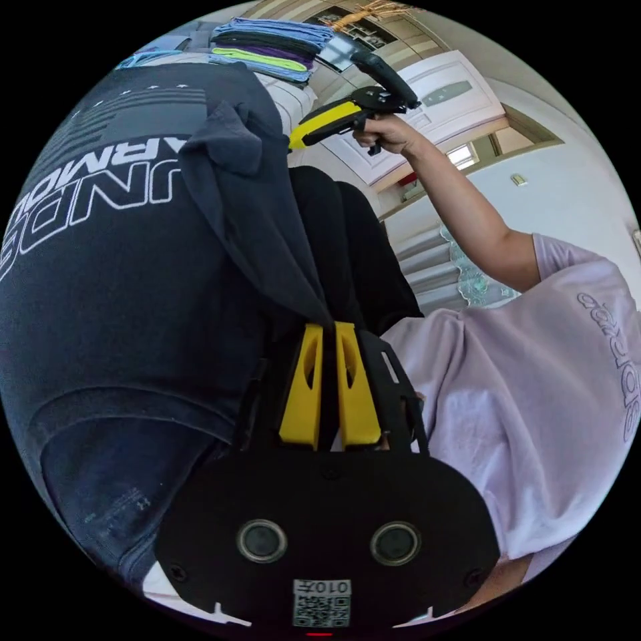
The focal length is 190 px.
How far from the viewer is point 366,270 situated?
330mm

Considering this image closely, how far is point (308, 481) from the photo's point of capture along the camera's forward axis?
0.144 feet

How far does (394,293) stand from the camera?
13.85 inches

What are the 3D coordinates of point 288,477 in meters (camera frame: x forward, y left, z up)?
(0.045, 0.010, -0.045)

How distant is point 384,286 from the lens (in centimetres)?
34.3

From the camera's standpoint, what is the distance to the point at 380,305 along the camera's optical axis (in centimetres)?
32.7

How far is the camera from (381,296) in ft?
1.095

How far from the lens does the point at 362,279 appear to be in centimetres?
32.4

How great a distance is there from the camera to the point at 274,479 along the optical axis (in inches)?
1.72

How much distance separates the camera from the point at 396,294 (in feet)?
1.162

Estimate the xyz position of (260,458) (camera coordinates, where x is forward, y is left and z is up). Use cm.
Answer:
(4.9, 2.0, -4.2)
